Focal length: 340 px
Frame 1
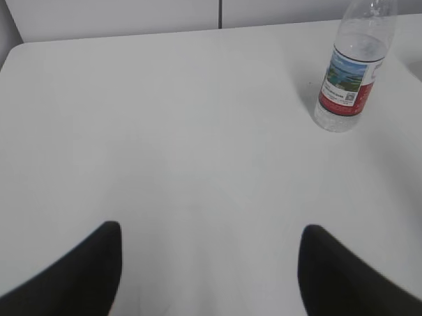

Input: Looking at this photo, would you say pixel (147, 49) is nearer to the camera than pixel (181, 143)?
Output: No.
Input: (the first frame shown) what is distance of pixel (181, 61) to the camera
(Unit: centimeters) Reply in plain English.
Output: Around 64.4 centimeters.
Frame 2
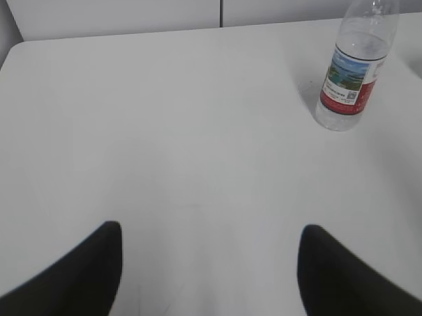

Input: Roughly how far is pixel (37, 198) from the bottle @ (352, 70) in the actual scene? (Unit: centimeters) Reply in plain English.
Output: Around 42.7 centimeters, point to point.
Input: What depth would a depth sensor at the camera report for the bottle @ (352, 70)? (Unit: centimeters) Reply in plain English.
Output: Roughly 42.4 centimeters from the viewpoint.
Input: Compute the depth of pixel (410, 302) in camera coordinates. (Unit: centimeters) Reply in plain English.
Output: The depth is 7.6 centimeters.
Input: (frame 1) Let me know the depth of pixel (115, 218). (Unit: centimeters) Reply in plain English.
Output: Maybe 41.9 centimeters.
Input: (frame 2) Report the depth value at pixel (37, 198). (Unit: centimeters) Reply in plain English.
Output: About 43.8 centimeters.
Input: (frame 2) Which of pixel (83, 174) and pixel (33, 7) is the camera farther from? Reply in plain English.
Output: The more distant is pixel (33, 7).
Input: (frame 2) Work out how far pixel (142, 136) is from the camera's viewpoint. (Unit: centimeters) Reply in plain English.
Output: 50.8 centimeters.
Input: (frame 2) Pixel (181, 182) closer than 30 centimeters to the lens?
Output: No.
